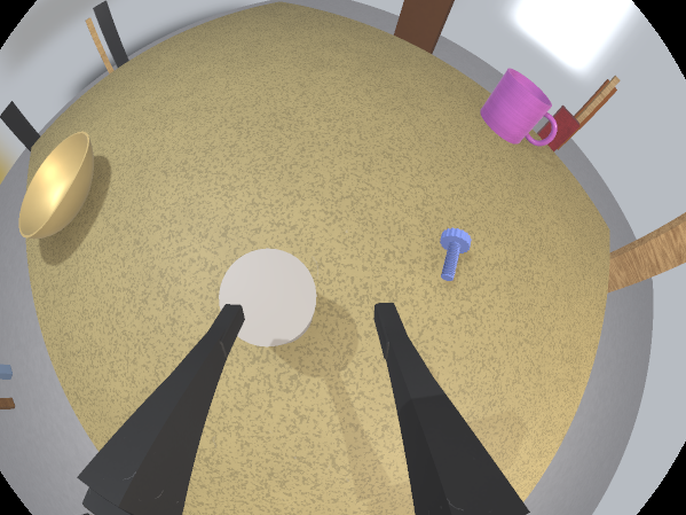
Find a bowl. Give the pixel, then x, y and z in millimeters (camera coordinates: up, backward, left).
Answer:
(70, 197), at (64, -135, 282)

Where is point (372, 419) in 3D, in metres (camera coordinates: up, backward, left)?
(-0.126, -0.163, -0.024)

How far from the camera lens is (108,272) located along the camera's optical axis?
0.535 feet

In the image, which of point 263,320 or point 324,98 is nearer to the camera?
point 263,320

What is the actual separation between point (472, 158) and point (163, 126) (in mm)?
408

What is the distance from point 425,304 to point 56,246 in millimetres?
436

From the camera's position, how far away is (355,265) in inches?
7.98

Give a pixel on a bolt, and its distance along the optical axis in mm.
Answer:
(454, 244), 203 mm

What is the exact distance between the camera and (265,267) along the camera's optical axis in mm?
131

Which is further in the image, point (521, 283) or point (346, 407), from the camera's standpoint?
point (521, 283)

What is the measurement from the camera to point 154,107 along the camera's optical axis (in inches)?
9.41

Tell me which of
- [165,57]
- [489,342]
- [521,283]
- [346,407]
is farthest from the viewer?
[165,57]

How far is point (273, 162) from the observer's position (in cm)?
22.6

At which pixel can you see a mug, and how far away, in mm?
(518, 109), 254 mm

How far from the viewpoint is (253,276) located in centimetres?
12.9

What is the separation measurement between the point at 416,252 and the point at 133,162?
0.34m

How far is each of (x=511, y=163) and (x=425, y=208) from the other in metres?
0.20

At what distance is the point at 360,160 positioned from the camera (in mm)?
241

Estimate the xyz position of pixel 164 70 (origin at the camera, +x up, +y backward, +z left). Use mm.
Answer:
(351, -275, 328)

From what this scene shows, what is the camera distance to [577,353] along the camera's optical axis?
0.684ft

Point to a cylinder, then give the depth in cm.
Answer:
(270,296), 12.7 cm
